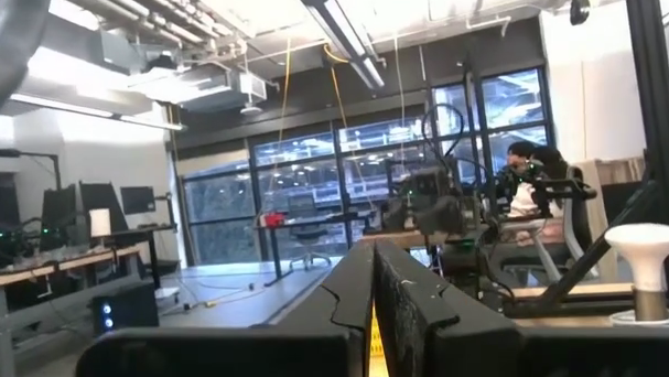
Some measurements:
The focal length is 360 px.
Prompt: From the camera, how far is the spot at pixel column 367, row 131? Measure in feet. Round it.
Response: 15 ft

Prompt: Is it the spot at pixel column 219, row 14 or the spot at pixel column 196, row 87 that's closer to the camera?
Response: the spot at pixel column 219, row 14

Prompt: Can you tell me which is farther away, the spot at pixel column 636, row 29 or the spot at pixel column 496, row 21?
Response: the spot at pixel column 496, row 21

Prompt: How far into the scene is the spot at pixel column 352, row 191, counting from the camera? Measure in feet. Round it.
Response: 16 ft

Prompt: Tell me the distance from the viewpoint to the spot at pixel column 28, row 126. Measure in feet. Round it.
Response: 13 ft

Prompt: What's the 3D distance the spot at pixel column 352, row 191 to the spot at pixel column 367, row 131? Measure in feet. Round it.
Response: 3 ft

Prompt: How far is it from the spot at pixel column 496, row 21 over to the spot at pixel column 636, row 29? Measure in feet. Round it.
Response: 14 ft

